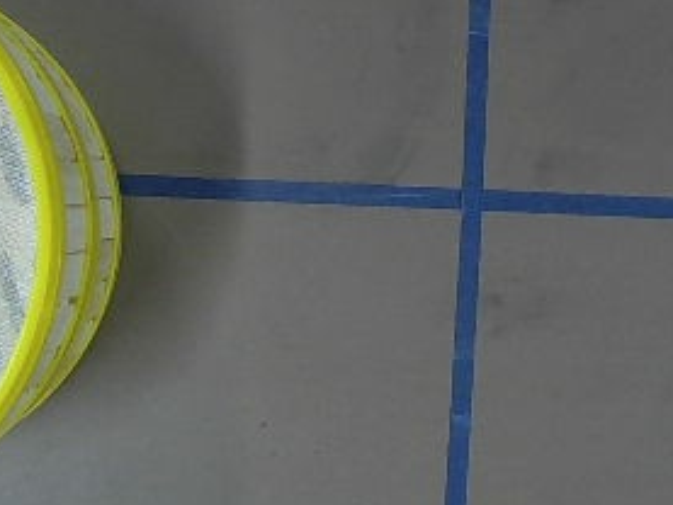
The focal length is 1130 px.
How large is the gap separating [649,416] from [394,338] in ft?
0.421

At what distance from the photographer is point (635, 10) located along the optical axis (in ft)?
1.723

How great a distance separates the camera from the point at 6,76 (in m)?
0.398

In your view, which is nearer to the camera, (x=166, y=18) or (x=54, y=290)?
(x=54, y=290)

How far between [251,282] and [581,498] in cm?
18.9

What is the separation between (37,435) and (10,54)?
0.197 metres

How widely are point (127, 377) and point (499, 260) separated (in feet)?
0.598

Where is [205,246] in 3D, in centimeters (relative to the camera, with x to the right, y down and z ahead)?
(-6.1, -0.3, 52.7)

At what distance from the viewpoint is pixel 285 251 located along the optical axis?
52.8 centimetres

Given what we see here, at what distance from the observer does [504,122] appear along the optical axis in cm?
52.7

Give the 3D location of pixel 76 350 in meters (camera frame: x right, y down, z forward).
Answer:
(-0.110, 0.042, 0.483)

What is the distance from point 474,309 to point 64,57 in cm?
22.2

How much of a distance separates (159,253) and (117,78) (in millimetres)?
82

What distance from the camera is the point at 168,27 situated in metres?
0.522

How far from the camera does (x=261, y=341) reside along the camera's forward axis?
0.530 metres

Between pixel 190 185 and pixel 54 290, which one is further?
pixel 190 185

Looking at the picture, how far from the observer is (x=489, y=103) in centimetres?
52.6

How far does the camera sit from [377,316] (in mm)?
530

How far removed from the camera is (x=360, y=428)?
532 millimetres

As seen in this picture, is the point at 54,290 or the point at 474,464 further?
the point at 474,464

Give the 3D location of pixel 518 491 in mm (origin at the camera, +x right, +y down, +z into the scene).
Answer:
(87, 115, 535)
